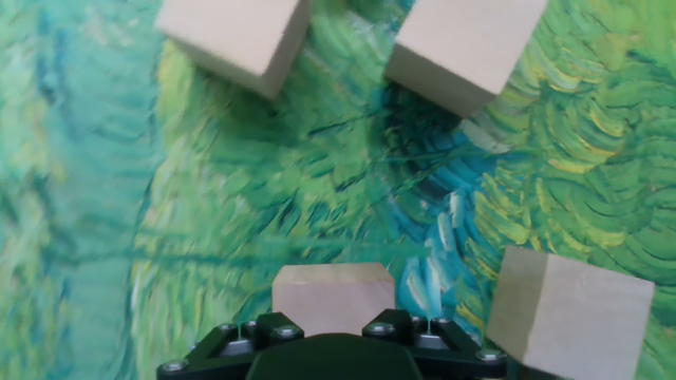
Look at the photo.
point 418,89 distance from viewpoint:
295 mm
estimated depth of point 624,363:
242 mm
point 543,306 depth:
242 mm
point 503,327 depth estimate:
275 mm
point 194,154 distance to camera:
298 mm
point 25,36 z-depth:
297 mm
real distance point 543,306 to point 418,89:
143 mm
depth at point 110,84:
298 mm
